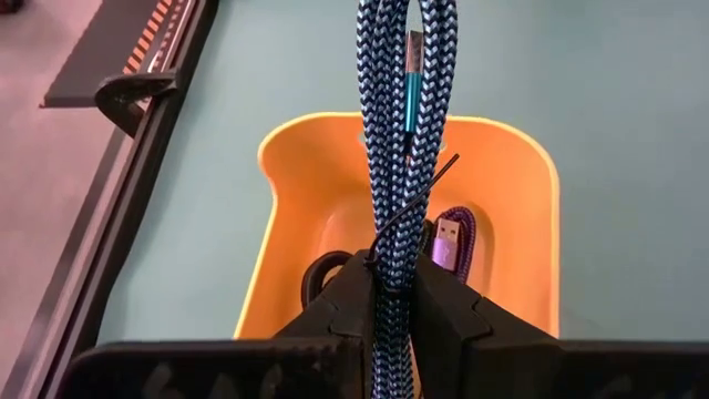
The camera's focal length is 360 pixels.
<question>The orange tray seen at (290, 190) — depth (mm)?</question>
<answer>211 mm</answer>
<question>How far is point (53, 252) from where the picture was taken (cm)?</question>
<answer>139.5 cm</answer>
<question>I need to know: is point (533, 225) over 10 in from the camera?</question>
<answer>no</answer>
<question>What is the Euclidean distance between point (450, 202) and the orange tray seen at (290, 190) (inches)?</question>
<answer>3.8 in</answer>
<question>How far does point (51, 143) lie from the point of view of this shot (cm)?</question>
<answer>163.9 cm</answer>
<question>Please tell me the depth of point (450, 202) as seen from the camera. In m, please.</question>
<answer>0.222 m</answer>
